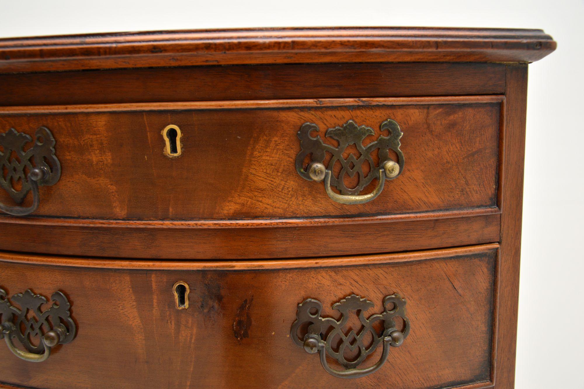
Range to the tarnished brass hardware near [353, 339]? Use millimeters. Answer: About 396 millimeters
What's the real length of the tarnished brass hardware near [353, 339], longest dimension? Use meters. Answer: About 0.088 meters
